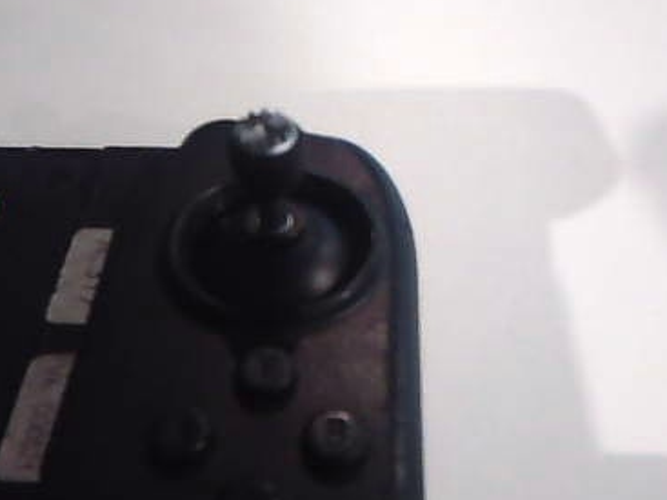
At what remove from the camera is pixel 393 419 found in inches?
3.90

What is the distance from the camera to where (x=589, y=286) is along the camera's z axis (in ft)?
0.521

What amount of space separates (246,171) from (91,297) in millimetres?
37

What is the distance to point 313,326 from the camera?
108 millimetres

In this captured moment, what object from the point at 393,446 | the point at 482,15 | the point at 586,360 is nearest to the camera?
the point at 393,446

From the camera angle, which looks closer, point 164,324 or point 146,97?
point 164,324

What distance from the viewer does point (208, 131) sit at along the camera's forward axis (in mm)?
137

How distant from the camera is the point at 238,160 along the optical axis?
0.344ft

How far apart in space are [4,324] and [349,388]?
0.056 m

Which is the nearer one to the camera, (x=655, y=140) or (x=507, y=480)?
(x=507, y=480)

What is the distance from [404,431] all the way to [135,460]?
0.033m

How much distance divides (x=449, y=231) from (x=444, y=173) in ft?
0.051

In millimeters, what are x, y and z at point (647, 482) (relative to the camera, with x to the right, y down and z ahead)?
(52, 39, 136)

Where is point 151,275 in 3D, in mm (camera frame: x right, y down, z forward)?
(-26, 4, 117)

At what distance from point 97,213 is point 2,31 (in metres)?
0.095

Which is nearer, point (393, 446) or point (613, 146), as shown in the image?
point (393, 446)

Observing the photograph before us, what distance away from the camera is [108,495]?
0.315ft

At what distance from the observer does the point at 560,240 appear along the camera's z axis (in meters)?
0.165

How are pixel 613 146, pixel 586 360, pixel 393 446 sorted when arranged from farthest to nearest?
pixel 613 146, pixel 586 360, pixel 393 446

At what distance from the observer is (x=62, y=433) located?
10.4cm

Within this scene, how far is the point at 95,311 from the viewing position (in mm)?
116

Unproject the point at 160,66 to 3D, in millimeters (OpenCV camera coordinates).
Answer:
(-41, -44, 199)

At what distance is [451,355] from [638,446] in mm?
35
